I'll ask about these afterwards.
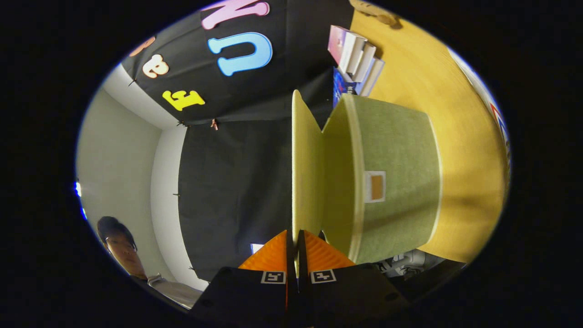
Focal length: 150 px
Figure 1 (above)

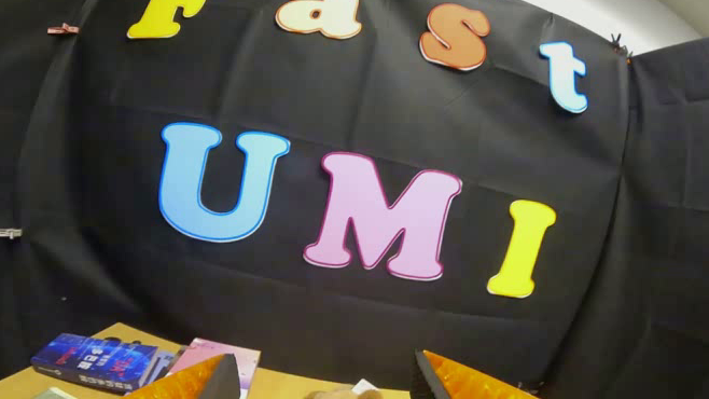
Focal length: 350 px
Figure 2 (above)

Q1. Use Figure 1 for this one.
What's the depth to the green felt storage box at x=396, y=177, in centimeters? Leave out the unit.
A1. 16

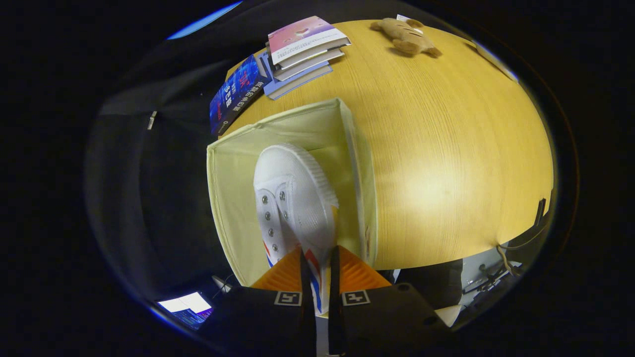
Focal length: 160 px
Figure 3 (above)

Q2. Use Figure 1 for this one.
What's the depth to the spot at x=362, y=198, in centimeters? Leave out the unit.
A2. 16

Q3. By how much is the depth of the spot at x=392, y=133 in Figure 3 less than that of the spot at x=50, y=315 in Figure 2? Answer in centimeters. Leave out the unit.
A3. 51

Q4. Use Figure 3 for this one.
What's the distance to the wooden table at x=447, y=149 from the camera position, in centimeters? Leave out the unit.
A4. 22

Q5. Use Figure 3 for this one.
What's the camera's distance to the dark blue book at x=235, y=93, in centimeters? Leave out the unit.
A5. 32

